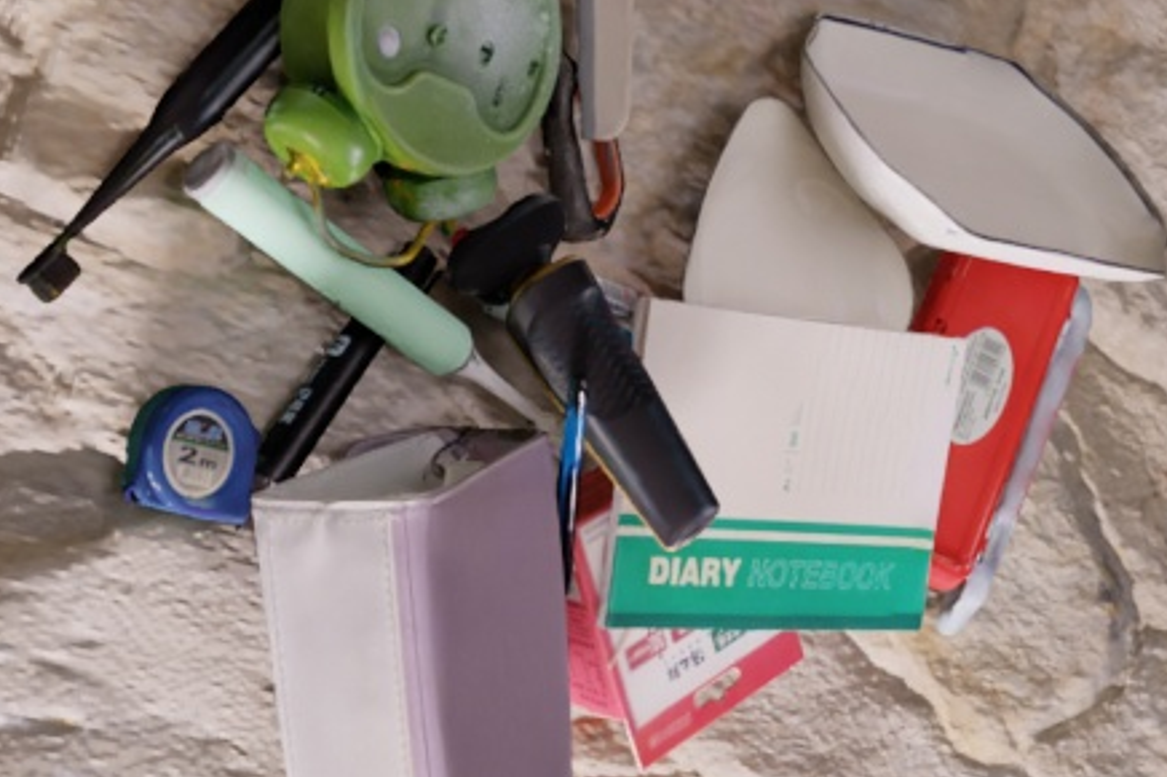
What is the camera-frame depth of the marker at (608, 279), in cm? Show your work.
Edge pixels: (443, 282), (650, 286)
Physical size parallel to the image plane ≈ 9.6 cm
Size in pixels = √((650 − 443)² + (286 − 282)²) = 207 px
Focal length ≈ 2460 px
Distance = focal length × physical size / size in pixels = 2460 × 9.6 / 207 = 114.1 cm
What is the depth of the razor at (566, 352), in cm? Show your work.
Edge pixels: (498, 214), (674, 548)
Physical size parallel to the image plane ≈ 16.3 cm
Size in pixels = √((674 − 498)² + (548 − 214)²) = 378 px
Distance = focal length × physical size / size in pixels = 2460 × 16.3 / 378 = 106.1 cm
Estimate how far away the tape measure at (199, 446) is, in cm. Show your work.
Edge pixels: (191, 383), (191, 519)
Physical size parallel to the image plane ≈ 5.4 cm
Size in pixels = 519 − 383 = 136 px
Distance = focal length × physical size / size in pixels = 2460 × 5.4 / 136 = 97.7 cm
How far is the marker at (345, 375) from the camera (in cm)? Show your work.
Edge pixels: (432, 249), (256, 489)
Physical size parallel to the image plane ≈ 12.6 cm
Size in pixels = √((432 − 256)² + (489 − 249)²) = 298 px
Distance = focal length × physical size / size in pixels = 2460 × 12.6 / 298 = 104.0 cm
